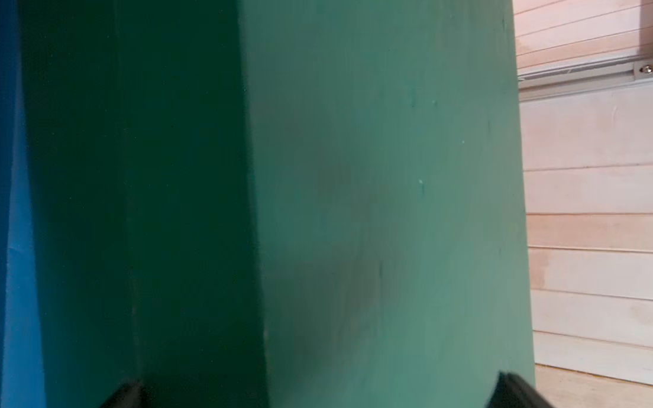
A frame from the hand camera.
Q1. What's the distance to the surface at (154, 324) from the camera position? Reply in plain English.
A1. The surface at (154, 324) sits 8.8 centimeters from the camera.

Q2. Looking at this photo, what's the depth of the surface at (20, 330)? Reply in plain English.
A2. Relative to the camera, the surface at (20, 330) sits at a depth of 14.3 centimeters.

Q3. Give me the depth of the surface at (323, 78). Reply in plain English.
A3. From where the picture was taken, the surface at (323, 78) is about 9.0 centimeters away.

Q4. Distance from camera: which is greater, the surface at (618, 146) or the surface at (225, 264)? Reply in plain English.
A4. Of the surface at (618, 146) and the surface at (225, 264), the one farther from the camera is the surface at (618, 146).

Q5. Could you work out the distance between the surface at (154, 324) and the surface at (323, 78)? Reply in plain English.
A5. The estimated distance from the surface at (323, 78) to the surface at (154, 324) is 6.3 centimeters.

